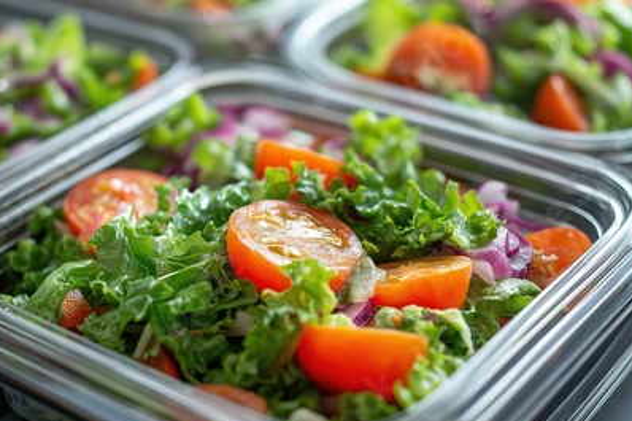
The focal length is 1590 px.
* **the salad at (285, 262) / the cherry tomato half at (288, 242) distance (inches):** 0.5
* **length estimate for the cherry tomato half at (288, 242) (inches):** 1.3
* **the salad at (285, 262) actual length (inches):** 5.4
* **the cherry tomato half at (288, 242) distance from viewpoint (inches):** 15.6
